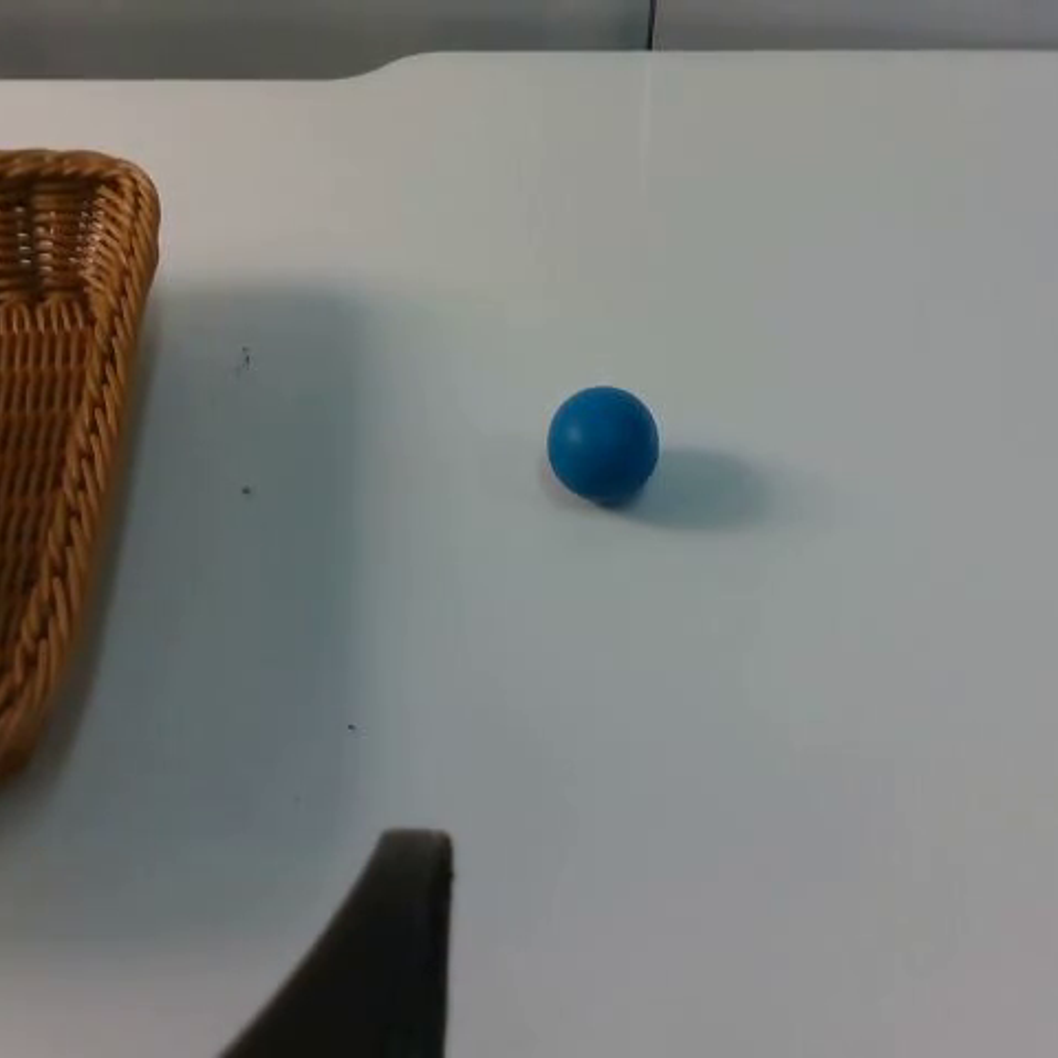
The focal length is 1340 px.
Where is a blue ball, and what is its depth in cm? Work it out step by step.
Position in the image: (600, 441)
Opposite edges: (577, 494), (629, 391)
Apparent span = √((629 − 577)² + (494 − 391)²) = 115 px
Actual span ≈ 4.3 cm
Distance from the camera = focal length × actual span ÷ apparent span = 1340 × 4.3 ÷ 115 = 50.1 cm
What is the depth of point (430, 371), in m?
0.572
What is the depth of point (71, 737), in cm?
45.3
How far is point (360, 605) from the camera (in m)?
0.489
